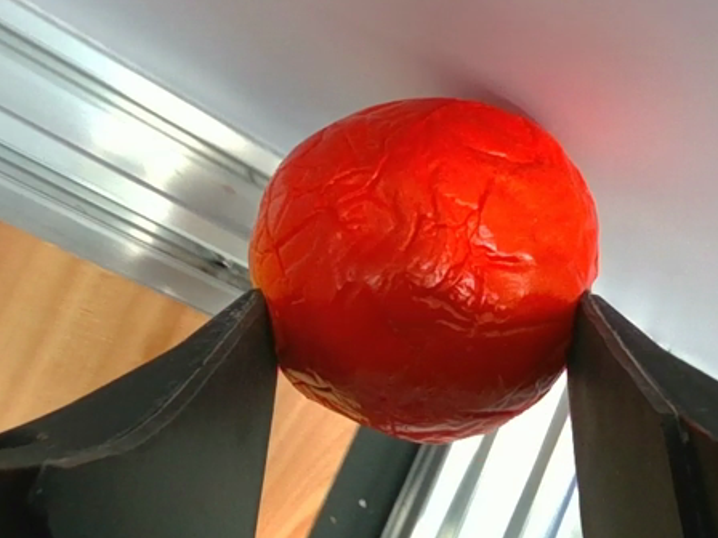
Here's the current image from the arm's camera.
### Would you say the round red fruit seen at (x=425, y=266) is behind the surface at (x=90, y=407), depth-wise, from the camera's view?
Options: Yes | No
Yes

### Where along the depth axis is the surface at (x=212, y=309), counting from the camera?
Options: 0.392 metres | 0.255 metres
0.255 metres

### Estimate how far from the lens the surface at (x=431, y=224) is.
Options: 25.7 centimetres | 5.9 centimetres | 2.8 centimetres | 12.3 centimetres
12.3 centimetres

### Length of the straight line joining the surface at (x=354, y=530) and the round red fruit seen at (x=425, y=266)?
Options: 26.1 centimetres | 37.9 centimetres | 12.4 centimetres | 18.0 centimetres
18.0 centimetres

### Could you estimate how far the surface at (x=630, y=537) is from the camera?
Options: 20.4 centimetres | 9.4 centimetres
9.4 centimetres

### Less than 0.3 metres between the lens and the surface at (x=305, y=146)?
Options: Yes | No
Yes

